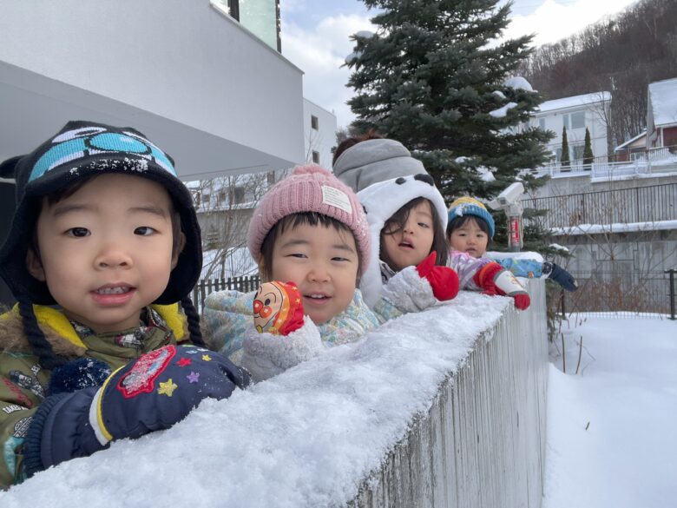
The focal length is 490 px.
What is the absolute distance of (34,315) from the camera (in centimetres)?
122

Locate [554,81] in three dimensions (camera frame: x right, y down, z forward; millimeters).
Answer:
(26565, -21273, 60188)

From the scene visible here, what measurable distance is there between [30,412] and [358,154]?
3117 millimetres

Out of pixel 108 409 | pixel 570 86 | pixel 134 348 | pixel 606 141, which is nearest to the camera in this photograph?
pixel 108 409

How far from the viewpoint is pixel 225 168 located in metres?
7.51

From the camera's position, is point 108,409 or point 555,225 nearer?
point 108,409

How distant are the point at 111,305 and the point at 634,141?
175 ft

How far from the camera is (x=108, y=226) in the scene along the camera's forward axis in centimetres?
121

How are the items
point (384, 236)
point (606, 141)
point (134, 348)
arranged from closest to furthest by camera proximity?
point (134, 348), point (384, 236), point (606, 141)

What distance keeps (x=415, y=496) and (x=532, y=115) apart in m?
9.42

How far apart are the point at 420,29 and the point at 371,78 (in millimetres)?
1250

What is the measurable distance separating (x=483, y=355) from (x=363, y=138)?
10.2 ft

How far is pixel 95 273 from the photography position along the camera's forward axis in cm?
119

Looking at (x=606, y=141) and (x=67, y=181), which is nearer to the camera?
(x=67, y=181)

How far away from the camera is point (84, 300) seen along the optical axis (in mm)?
1200

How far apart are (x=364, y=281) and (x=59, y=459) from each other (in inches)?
73.8

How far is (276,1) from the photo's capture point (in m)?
7.44

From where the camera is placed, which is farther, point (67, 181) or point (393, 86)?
point (393, 86)

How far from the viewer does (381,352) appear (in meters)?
1.05

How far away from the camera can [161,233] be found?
131cm

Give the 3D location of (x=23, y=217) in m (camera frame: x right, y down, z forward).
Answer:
(-0.80, -0.09, 1.23)

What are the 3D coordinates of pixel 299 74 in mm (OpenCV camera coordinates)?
(-599, -2724, 7410)

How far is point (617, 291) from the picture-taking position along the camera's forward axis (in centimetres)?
1360
